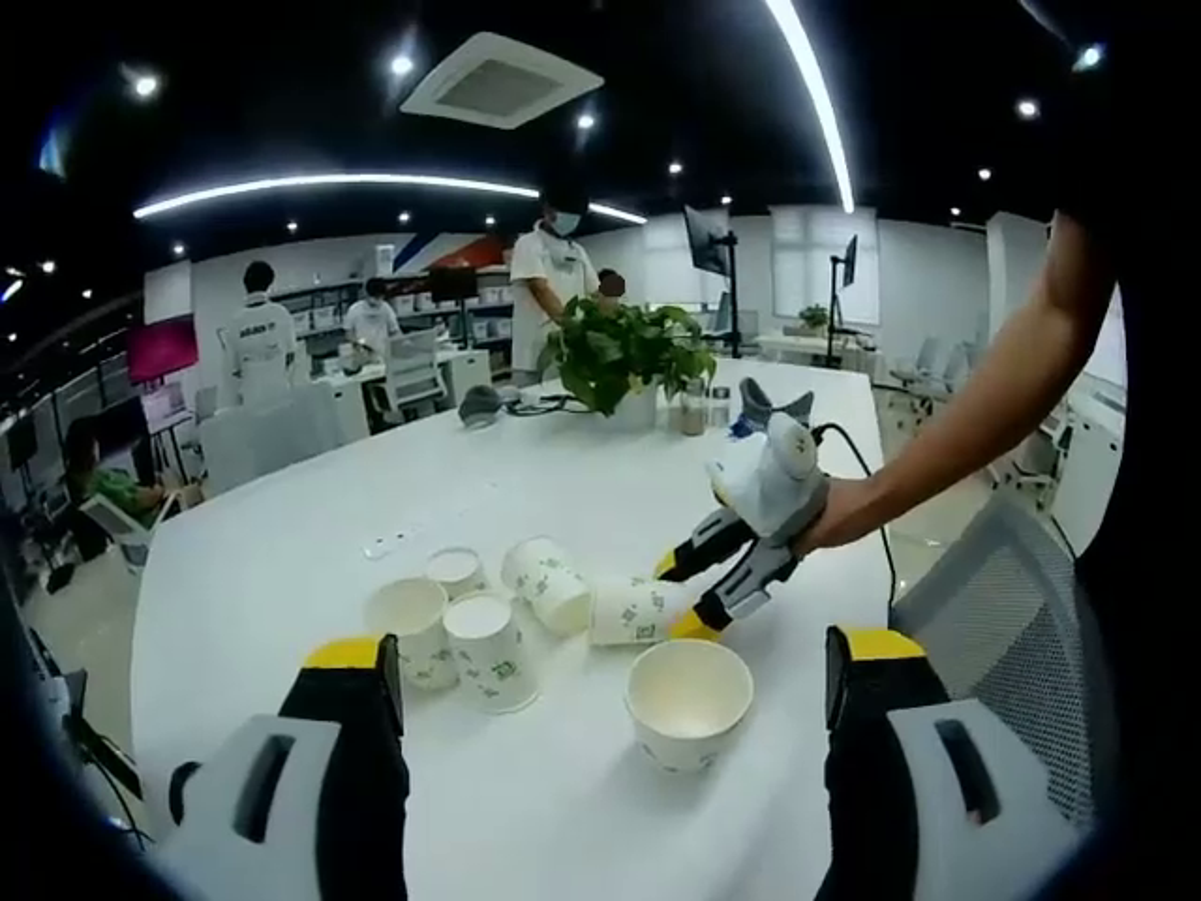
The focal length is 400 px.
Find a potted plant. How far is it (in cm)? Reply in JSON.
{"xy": [614, 355], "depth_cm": 76.8}
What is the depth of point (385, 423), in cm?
285.8
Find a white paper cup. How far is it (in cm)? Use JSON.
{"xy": [689, 689], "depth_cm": 20.9}
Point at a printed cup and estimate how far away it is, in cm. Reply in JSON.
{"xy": [635, 610], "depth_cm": 30.7}
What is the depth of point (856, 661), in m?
0.08
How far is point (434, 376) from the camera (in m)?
2.92
